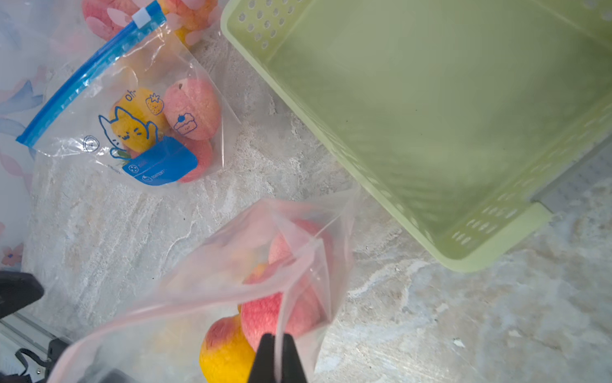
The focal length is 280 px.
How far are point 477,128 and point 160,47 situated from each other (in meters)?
0.298

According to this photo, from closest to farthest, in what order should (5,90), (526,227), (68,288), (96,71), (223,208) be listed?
(526,227), (96,71), (223,208), (68,288), (5,90)

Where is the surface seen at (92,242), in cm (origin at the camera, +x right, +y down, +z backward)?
(-35.5, 8.0, -42.5)

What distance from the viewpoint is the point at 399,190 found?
29.1 cm

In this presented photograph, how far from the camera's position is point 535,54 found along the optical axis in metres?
0.267

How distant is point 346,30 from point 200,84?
17.3 cm

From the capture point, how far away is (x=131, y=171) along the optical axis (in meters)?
0.316

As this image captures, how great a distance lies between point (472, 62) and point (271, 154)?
222 mm

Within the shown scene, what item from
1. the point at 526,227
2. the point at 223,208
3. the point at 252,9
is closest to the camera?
the point at 526,227

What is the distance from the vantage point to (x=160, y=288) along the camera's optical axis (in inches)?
14.13

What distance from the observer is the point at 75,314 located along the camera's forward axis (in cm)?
42.8

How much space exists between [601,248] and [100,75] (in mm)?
450

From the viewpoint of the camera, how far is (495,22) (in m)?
0.278

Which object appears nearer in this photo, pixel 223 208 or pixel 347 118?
pixel 347 118

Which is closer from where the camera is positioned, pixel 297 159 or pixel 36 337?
pixel 297 159

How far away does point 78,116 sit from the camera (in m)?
0.268

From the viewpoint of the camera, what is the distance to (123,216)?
40.7 centimetres

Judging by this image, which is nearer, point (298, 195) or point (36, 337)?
point (298, 195)

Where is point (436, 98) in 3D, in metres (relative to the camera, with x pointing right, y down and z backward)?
(0.127, -0.086, -0.289)

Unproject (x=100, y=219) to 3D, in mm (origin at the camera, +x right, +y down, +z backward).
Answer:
(-338, 43, -422)

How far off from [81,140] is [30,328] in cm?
42.9

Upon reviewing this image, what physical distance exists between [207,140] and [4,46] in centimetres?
55.3

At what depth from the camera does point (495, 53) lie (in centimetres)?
27.7
